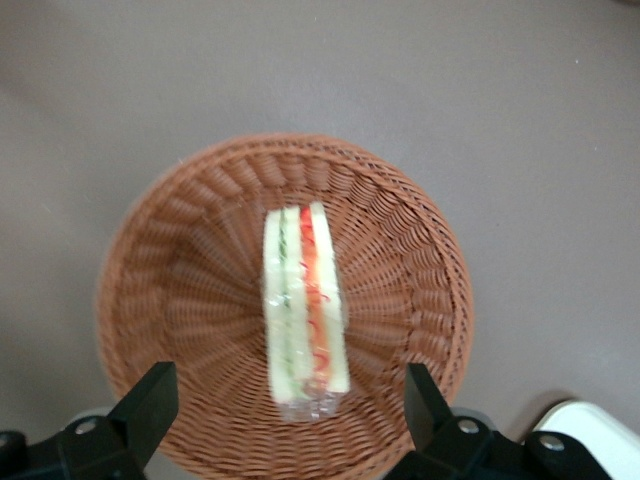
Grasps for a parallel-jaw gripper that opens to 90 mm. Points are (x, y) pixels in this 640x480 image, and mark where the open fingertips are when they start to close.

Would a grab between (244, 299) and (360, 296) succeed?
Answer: Yes

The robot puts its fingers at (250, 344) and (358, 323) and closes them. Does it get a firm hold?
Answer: Yes

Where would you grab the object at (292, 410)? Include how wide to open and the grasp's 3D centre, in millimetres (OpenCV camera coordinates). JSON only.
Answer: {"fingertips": [[250, 303], [354, 292]], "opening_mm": 72, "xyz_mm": [-14, 36, 265]}

